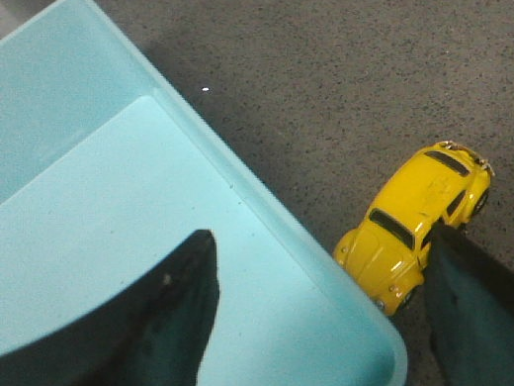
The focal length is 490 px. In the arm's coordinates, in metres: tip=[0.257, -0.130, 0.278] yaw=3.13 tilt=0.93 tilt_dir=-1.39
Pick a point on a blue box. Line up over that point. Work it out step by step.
Blue box: pixel (147, 226)
Going straight down, the gripper lands at: (381, 375)
Offset right in the image ≈ -0.152 m
Offset up in the image ≈ 0.093 m
Image right, in the arm's axes = (cos(yaw), sin(yaw)) = (cos(3.13), sin(3.13)) = (-1.000, 0.012)
Image up, in the arm's axes = (-sin(yaw), cos(yaw)) = (-0.012, -1.000)
Move = offset right × image right + offset up × image up = -0.152 × (-1.000, 0.012) + 0.093 × (-0.012, -1.000) = (0.151, -0.095) m
Goal = tip + move = (0.257, -0.130) + (0.151, -0.095) = (0.408, -0.225) m
Length of the move = √(0.151² + (-0.095)²) = 0.178 m
Lined up to begin with (within 0.02 m)? 0.178 ≥ 0.02, so no
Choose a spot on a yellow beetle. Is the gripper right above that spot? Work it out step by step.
Yellow beetle: pixel (414, 226)
Going straight down, the gripper lands at: (381, 375)
Offset right in the image ≈ 0.024 m
Offset up in the image ≈ 0.062 m
Image right, in the arm's axes = (cos(yaw), sin(yaw)) = (cos(3.13), sin(3.13)) = (-1.000, 0.012)
Image up, in the arm's axes = (-sin(yaw), cos(yaw)) = (-0.012, -1.000)
Move = offset right × image right + offset up × image up = 0.024 × (-1.000, 0.012) + 0.062 × (-0.012, -1.000) = (-0.025, -0.062) m
Goal = tip + move = (0.257, -0.130) + (-0.025, -0.062) = (0.232, -0.192) m
Length of the move = √((-0.025)² + (-0.062)²) = 0.067 m
Lined up (within 0.02 m)? 0.067 ≥ 0.02, so no
